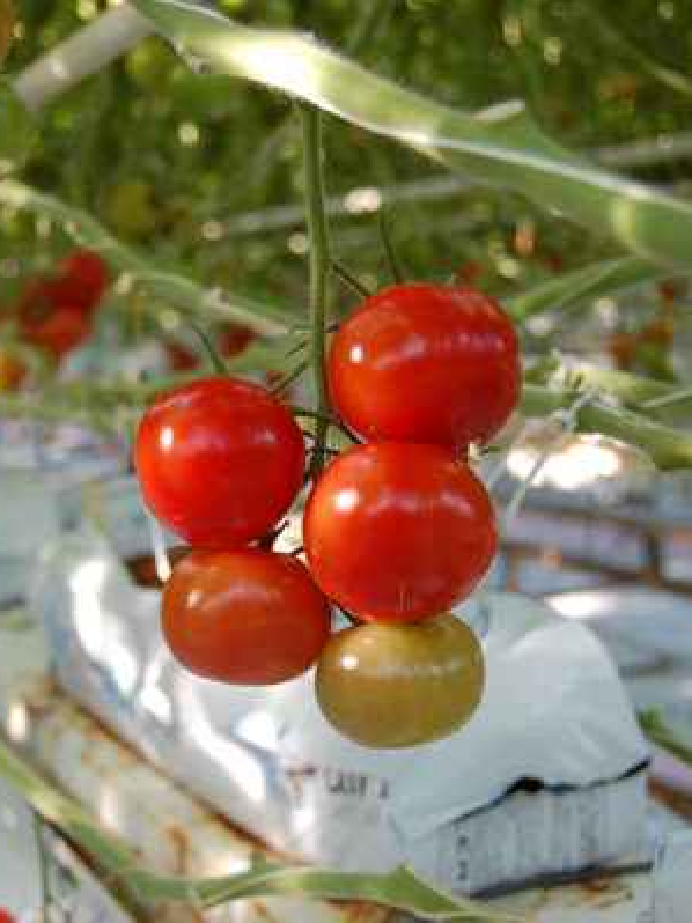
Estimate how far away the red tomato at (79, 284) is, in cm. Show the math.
Edges: (82, 251), (82, 309)
Physical span ≈ 7.0 cm
Span in pixels = 309 − 251 = 58 px
Focal length ≈ 1040 px
Depth = focal length × physical span ÷ span in pixels = 1040 × 7.0 ÷ 58 = 125.5 cm
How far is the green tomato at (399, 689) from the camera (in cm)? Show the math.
Edges: (314, 680), (485, 680)
Physical span ≈ 5.5 cm
Span in pixels = 485 − 314 = 171 px
Depth = focal length × physical span ÷ span in pixels = 1040 × 5.5 ÷ 171 = 33.5 cm
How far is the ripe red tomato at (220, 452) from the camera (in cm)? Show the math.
Edges: (220, 375), (220, 549)
Physical span ≈ 5.7 cm
Span in pixels = 549 − 375 = 174 px
Depth = focal length × physical span ÷ span in pixels = 1040 × 5.7 ÷ 174 = 34.1 cm
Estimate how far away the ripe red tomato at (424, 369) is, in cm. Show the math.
Edges: (327, 368), (522, 368)
Physical span ≈ 5.8 cm
Span in pixels = 522 − 327 = 195 px
Depth = focal length × physical span ÷ span in pixels = 1040 × 5.8 ÷ 195 = 30.9 cm
